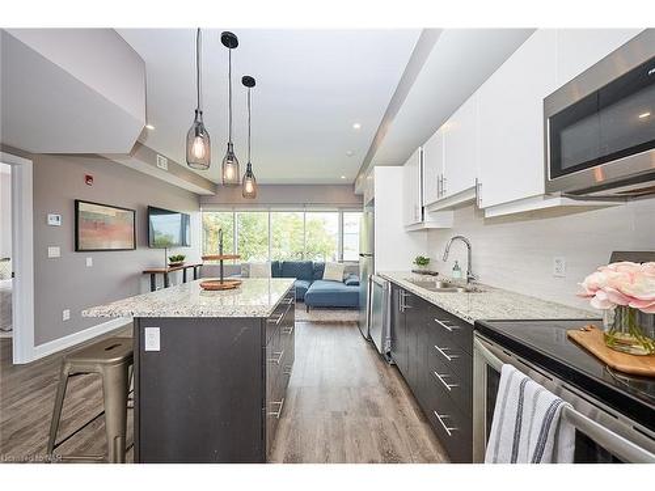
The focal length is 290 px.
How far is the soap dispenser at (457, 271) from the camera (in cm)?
266.6
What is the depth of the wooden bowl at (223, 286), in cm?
205.2
